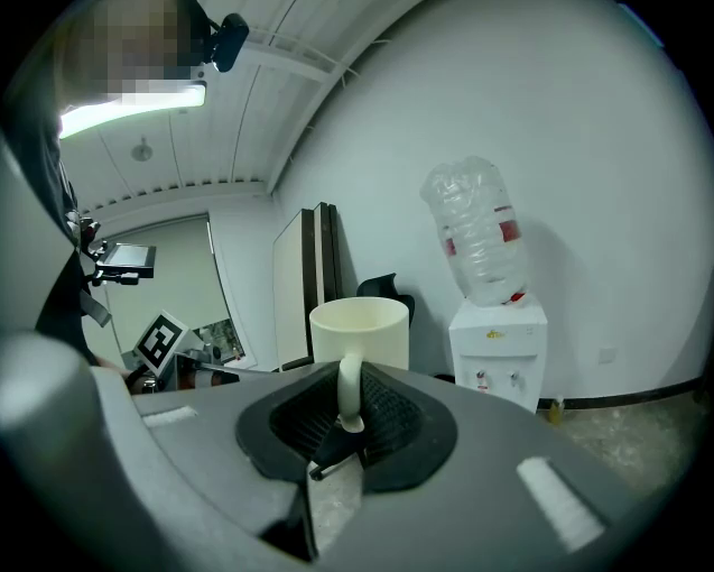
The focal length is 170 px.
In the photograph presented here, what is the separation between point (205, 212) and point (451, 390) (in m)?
2.913

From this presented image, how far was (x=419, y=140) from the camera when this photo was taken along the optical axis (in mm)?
773

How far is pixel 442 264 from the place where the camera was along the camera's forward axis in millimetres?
908

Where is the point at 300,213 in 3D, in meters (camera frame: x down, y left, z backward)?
(-0.605, 0.470, -1.312)

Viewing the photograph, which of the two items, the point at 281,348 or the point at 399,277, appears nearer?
the point at 399,277

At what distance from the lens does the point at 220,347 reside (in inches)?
70.98

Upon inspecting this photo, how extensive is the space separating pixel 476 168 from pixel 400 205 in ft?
2.190

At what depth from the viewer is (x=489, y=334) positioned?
411mm

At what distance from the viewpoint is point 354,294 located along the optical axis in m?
1.494

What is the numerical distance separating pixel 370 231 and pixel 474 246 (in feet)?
2.871

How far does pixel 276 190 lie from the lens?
2.251 metres

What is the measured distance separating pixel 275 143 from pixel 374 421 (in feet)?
8.180

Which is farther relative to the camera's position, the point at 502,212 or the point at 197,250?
the point at 197,250

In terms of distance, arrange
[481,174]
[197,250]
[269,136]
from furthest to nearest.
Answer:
[197,250]
[269,136]
[481,174]

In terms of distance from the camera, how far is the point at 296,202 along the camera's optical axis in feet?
6.219

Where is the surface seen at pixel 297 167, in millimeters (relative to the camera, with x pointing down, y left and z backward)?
(-1438, 723, -1739)

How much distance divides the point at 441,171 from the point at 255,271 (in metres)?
2.289

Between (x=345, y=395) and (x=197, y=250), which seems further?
(x=197, y=250)

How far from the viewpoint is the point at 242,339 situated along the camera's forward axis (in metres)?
1.850

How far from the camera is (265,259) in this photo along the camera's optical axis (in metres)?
2.140

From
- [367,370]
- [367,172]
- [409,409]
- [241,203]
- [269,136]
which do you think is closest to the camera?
[409,409]

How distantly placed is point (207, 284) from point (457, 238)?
8.535ft

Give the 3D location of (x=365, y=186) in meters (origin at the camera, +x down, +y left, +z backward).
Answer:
(-0.736, -0.068, -1.145)
